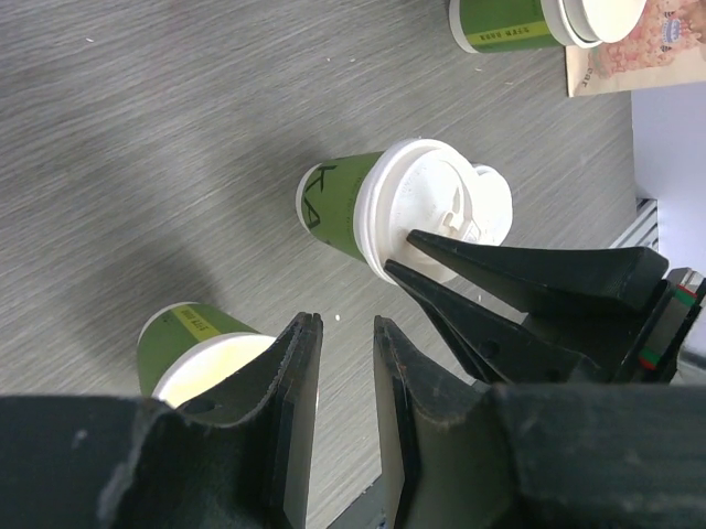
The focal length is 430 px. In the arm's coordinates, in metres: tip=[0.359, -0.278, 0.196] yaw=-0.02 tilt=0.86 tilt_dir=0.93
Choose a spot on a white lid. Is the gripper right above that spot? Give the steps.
White lid: pixel (607, 21)
Going straight down, the gripper lands at: (199, 249)
Error right in the image ≈ 0.246 m
Error up in the image ≈ 0.152 m
Image right, in the arm's axes = (cos(yaw), sin(yaw)) = (cos(-0.02), sin(-0.02)) = (1.000, -0.020)
Image up, in the arm's axes = (-sin(yaw), cos(yaw)) = (0.020, 1.000)
Move = error right × image right + error up × image up = 0.246 × (1.000, -0.020) + 0.152 × (0.020, 1.000) = (0.249, 0.147) m
New position = tip + move = (0.359, -0.278) + (0.249, 0.147) = (0.608, -0.131) m
Length of the move = √(0.249² + 0.147²) = 0.289 m
Lined up (within 0.02 m)? 0.289 ≥ 0.02, so no
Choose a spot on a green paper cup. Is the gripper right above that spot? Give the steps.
Green paper cup: pixel (192, 346)
Going straight down, the gripper lands at: (199, 249)
Error right in the image ≈ -0.031 m
Error up in the image ≈ -0.032 m
Image right, in the arm's axes = (cos(yaw), sin(yaw)) = (cos(-0.02), sin(-0.02)) = (1.000, -0.020)
Image up, in the arm's axes = (-sin(yaw), cos(yaw)) = (0.020, 1.000)
Move = error right × image right + error up × image up = -0.031 × (1.000, -0.020) + (-0.032) × (0.020, 1.000) = (-0.032, -0.031) m
New position = tip + move = (0.359, -0.278) + (-0.032, -0.031) = (0.327, -0.309) m
Length of the move = √((-0.032)² + (-0.031)²) = 0.045 m
Lined up (within 0.02 m)? 0.045 ≥ 0.02, so no
